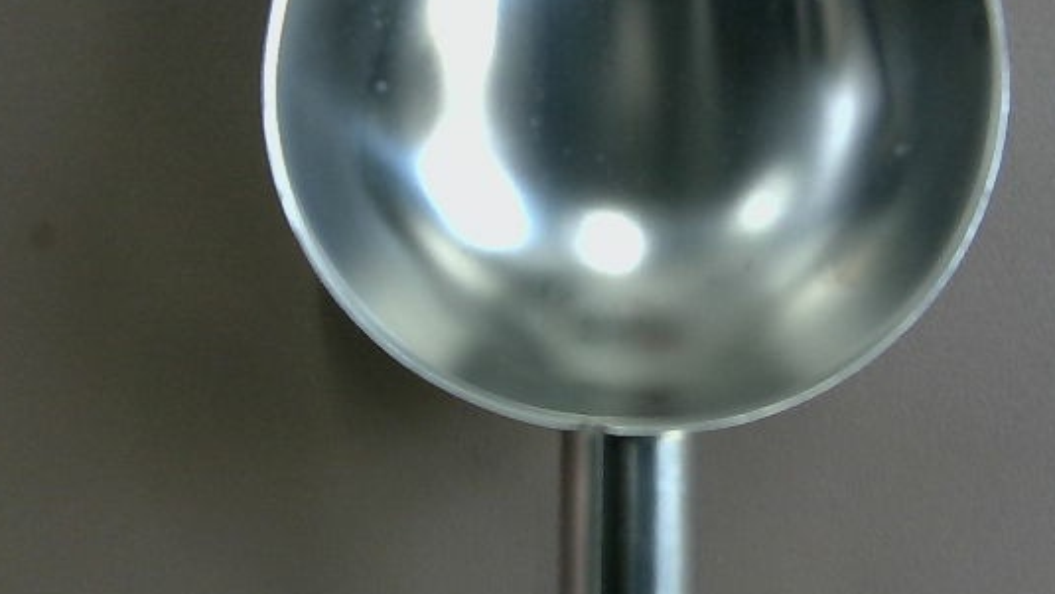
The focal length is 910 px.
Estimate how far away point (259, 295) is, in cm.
16.9
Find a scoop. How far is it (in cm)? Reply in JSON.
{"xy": [635, 52], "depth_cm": 14.9}
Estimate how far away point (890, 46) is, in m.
0.145
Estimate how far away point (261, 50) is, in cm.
16.7
